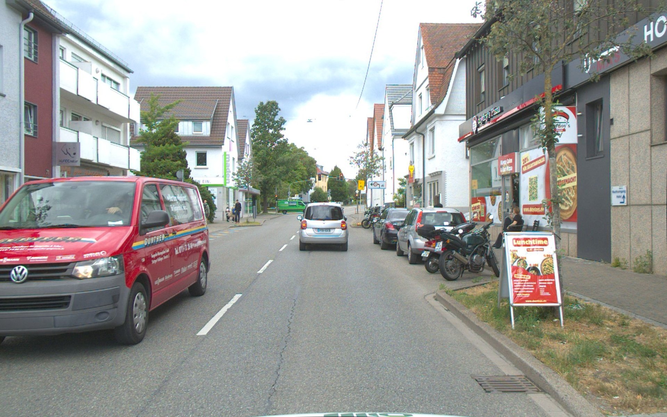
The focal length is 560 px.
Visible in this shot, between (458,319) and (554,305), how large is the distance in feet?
4.34

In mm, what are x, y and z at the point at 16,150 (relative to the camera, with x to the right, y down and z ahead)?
(-9927, -1608, 17264)

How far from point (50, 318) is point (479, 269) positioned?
27.8ft

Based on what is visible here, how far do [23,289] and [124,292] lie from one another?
99cm

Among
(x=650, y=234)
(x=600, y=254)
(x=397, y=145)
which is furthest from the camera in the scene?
(x=397, y=145)

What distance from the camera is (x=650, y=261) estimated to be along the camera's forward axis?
11.1 metres

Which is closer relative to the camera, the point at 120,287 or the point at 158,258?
the point at 120,287

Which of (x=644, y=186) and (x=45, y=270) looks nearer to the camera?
(x=45, y=270)

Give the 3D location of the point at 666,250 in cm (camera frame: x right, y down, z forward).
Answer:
(624, 82, 1067)

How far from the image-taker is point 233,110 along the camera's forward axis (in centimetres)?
5823

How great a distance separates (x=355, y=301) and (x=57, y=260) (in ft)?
14.8

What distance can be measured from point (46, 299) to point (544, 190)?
14.3 metres

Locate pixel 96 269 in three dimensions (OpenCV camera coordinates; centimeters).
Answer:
(-268, 68, 621)

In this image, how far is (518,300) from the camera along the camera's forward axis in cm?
685

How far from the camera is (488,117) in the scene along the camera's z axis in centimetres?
2071

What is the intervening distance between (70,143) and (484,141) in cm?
1765

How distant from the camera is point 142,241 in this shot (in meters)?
6.66

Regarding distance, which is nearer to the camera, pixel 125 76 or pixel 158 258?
pixel 158 258

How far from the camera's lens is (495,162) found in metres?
24.7

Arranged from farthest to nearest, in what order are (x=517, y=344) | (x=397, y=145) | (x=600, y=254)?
(x=397, y=145) > (x=600, y=254) > (x=517, y=344)

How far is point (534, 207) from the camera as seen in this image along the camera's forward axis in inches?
691

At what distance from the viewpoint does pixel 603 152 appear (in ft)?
44.1

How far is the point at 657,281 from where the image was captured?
33.1 ft
